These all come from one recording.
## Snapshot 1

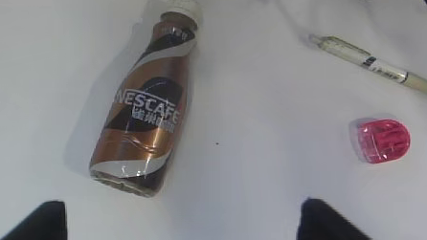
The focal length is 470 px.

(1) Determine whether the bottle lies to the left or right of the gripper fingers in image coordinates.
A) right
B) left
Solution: B
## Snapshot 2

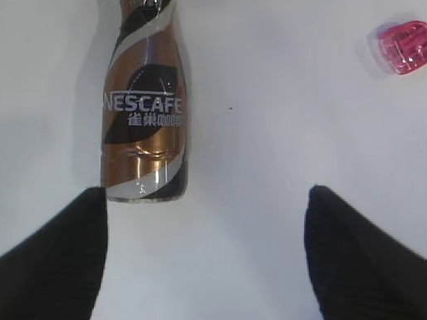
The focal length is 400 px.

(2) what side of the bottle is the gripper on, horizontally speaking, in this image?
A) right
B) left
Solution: A
